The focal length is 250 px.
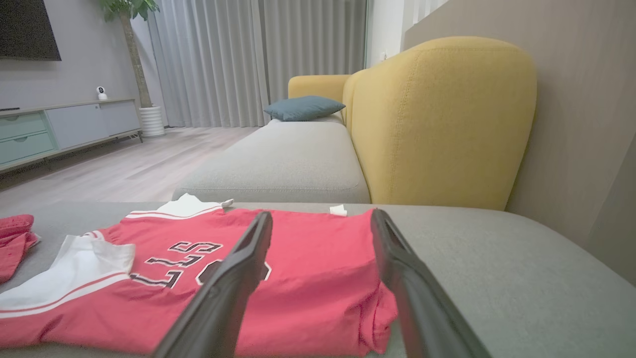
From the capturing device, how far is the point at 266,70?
3451 mm

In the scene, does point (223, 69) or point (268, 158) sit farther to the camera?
point (223, 69)

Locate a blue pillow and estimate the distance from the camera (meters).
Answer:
[304, 108], 1.664 meters

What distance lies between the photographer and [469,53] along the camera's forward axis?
1.495ft

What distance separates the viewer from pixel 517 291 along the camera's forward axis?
25.7cm

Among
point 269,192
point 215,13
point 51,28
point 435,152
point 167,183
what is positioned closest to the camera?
point 435,152

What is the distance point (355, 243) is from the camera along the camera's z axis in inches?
12.54

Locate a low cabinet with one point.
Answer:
(60,129)

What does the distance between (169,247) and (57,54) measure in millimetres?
3135

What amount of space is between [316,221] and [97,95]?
11.564ft

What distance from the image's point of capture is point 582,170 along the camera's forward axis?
408mm

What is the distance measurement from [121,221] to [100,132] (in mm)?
2668

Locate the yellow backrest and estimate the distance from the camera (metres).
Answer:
(437, 124), 0.493 metres

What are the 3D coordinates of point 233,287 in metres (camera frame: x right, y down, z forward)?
(-0.025, 0.027, 0.074)

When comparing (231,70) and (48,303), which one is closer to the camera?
(48,303)

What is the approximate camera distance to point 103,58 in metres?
2.646

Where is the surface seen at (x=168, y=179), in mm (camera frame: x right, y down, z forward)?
(-1032, -134, 1673)

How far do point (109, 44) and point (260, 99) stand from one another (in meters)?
1.827

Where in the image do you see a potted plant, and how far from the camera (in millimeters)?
[151,121], 3010 millimeters

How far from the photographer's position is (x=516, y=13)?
560mm

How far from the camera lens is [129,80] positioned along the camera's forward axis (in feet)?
10.000
